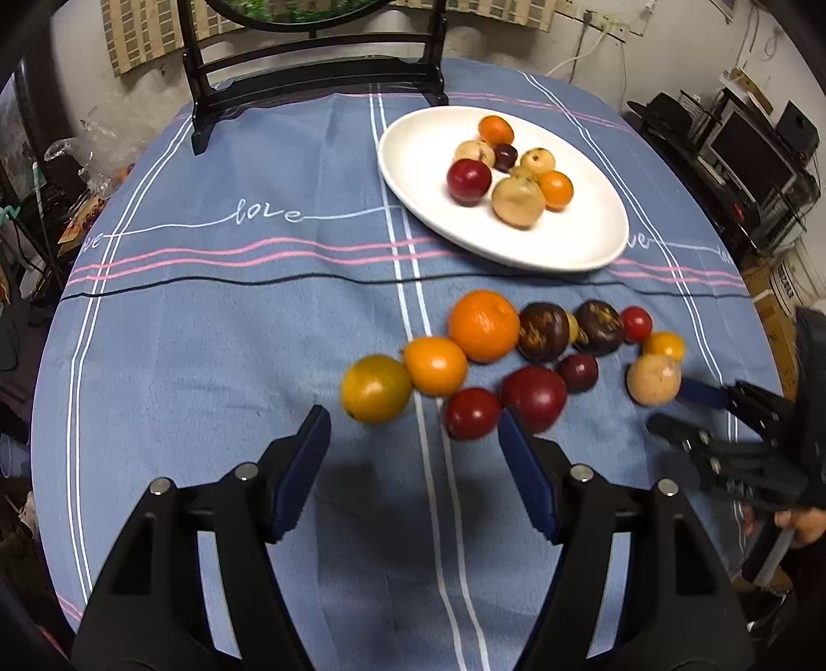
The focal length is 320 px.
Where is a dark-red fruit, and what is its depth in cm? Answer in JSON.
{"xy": [535, 392], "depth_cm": 16.5}
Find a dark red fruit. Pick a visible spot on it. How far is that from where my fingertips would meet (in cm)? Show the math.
Where the fingertips would meet: at (412, 409), depth ≈ 13.1 cm
Dark red fruit: at (471, 413), depth ≈ 16.6 cm
Ahead = object depth - fingertip depth = 16.6 - 13.1 = 3.5 cm
Right of the fingertips ≈ 3.2 cm
Down from the fingertips ≈ 1.2 cm
Total distance = √(ahead² + right² + down²) = √(3.5² + 3.2² + 1.2²) = 4.9 cm
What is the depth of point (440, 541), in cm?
15.0
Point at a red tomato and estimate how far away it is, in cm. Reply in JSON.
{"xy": [638, 322], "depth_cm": 20.6}
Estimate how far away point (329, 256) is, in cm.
23.1
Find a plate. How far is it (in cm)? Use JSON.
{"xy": [577, 238], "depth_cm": 26.2}
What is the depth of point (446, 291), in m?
0.227
